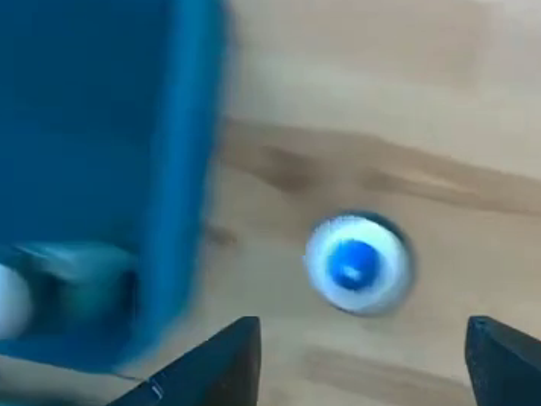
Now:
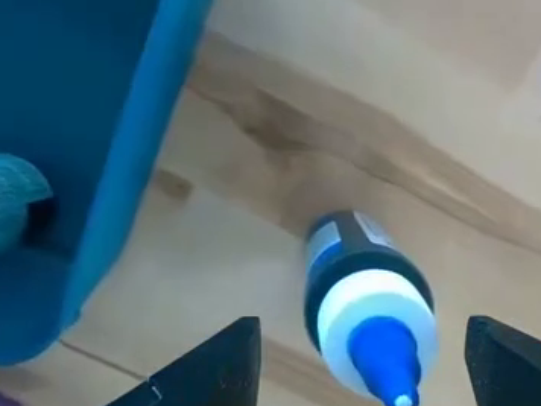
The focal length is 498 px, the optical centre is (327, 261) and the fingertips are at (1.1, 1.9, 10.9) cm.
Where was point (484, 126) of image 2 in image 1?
[458, 124]
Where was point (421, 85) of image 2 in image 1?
[396, 109]
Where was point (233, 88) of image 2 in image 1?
[250, 154]
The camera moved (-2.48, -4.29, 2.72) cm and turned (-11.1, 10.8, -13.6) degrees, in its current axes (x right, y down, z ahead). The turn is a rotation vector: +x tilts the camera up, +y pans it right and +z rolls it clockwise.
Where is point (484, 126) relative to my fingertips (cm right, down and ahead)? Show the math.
Same point in image 1: (458, 124)
Lens distortion: small
Corrected for the turn = (458, 124) rotated by (11.1, -10.8, 13.6) degrees = (408, 47)
Disparity in y = 47 - 126 = -79 px
Pixels from centre = 47 - 261 = -214 px
Depth = (focal length × move down - pixels from centre × move ahead) / disparity = (498 × (-4.29) - (-214) × 2.72) / (-79) = (-2136.42 - (-582.08)) / (-79) = -1554.34 / (-79) = 19.7 cm
Right of the camera = (x - centre x) × depth / focal length = (484 - 327) × 19.7 / 498 = 6.2 cm
Down from the camera = (y - centre y) × depth / focal length = (126 - 261) × 19.7 / 498 = -5.3 cm
From the fingertips = (right, down, depth) - fingertips = (6.2, -5.3, 19.7) - (1.1, 1.9, 10.9) = (5.1, -7.2, 8.8) cm
Between the fingers? no
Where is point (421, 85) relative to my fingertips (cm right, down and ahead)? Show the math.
Same point in image 1: (396, 109)
Lens distortion: small
Corrected for the turn = (396, 109) rotated by (11.1, -10.8, 13.6) degrees = (352, 11)
Disparity in y = 11 - 85 = -74 px
Pixels from centre = 11 - 261 = -250 px
Depth = (focal length × move down - pixels from centre × move ahead) / disparity = (498 × (-4.29) - (-250) × 2.72) / (-74) = (-2136.42 - (-680)) / (-74) = -1456.42 / (-74) = 19.7 cm
Right of the camera = (x - centre x) × depth / focal length = (421 - 327) × 19.7 / 498 = 3.7 cm
Down from the camera = (y - centre y) × depth / focal length = (85 - 261) × 19.7 / 498 = -7.0 cm
From the fingertips = (right, down, depth) - fingertips = (3.7, -7.0, 19.7) - (1.1, 1.9, 10.9) = (2.6, -8.9, 8.8) cm
Between the fingers? no
